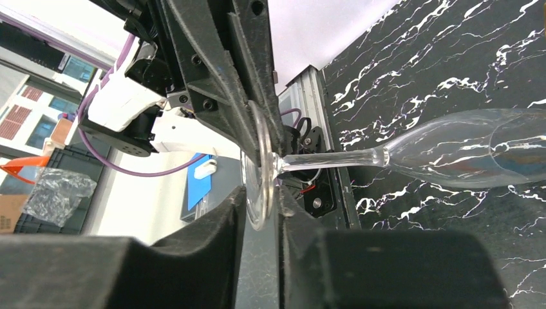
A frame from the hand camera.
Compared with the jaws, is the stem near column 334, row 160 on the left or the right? right
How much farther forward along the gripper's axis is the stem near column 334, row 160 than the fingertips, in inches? 0.9
